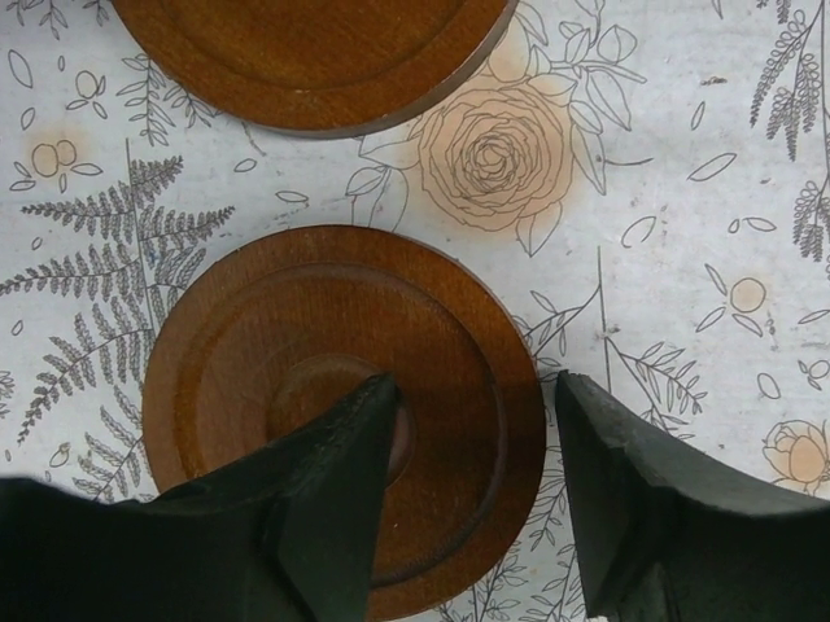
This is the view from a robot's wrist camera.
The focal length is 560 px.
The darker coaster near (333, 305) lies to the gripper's left.
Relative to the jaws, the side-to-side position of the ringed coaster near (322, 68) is 3.9 cm left.
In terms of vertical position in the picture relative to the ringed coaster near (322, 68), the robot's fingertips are further down.
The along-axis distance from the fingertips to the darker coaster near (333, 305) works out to 1.4 cm.
